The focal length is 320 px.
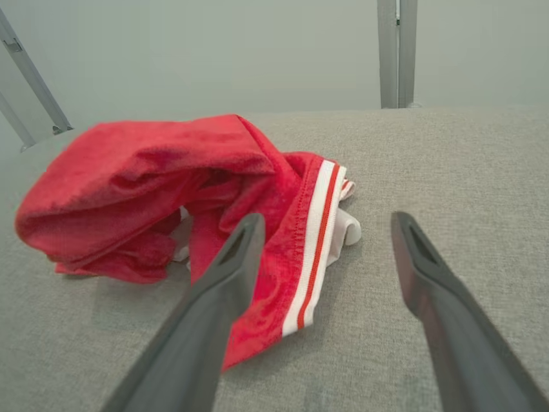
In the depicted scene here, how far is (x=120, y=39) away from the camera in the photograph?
0.806 metres

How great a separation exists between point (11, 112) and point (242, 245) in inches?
44.55

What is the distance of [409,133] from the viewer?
31.4cm

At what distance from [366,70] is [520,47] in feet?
0.955

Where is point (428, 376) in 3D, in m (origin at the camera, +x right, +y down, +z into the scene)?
(0.073, 0.082, 0.145)

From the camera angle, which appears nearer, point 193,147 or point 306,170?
point 193,147

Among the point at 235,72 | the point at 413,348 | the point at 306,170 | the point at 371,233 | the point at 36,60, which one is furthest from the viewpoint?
the point at 36,60

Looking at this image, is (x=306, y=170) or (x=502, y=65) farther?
(x=502, y=65)

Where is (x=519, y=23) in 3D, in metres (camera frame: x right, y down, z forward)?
(0.439, -0.330, 0.502)

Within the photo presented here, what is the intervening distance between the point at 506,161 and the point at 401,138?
0.097 meters

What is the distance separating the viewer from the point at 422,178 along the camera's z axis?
24.8 cm

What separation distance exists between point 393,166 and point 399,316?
144 mm

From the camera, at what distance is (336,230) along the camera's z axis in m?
0.192

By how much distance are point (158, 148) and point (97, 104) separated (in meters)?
0.970

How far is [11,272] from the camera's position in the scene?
0.943ft

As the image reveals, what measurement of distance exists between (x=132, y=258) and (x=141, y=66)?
777mm

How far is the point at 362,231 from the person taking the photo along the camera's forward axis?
0.719ft

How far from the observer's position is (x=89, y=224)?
17.3 centimetres

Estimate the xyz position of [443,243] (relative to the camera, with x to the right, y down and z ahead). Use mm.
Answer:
(109, 25, 193)

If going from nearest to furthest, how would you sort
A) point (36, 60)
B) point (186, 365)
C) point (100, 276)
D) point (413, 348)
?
point (186, 365), point (413, 348), point (100, 276), point (36, 60)

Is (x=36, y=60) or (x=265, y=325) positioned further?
(x=36, y=60)

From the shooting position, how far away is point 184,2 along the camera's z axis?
2.277ft

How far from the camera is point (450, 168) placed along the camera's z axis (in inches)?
9.82
